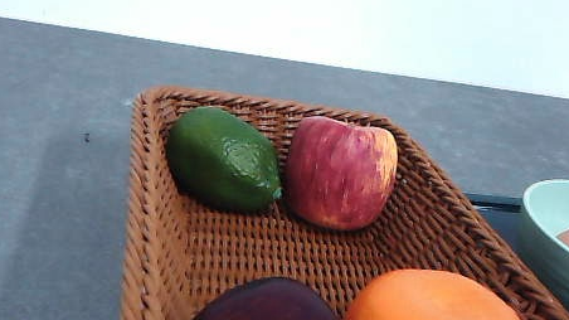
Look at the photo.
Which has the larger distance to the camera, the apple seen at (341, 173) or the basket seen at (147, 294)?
the apple
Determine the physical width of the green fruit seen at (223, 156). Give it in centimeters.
5.8 centimeters
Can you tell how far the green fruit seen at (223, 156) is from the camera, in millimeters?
348 millimeters
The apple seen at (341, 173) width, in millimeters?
68 millimeters
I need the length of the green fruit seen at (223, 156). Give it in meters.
0.083 meters
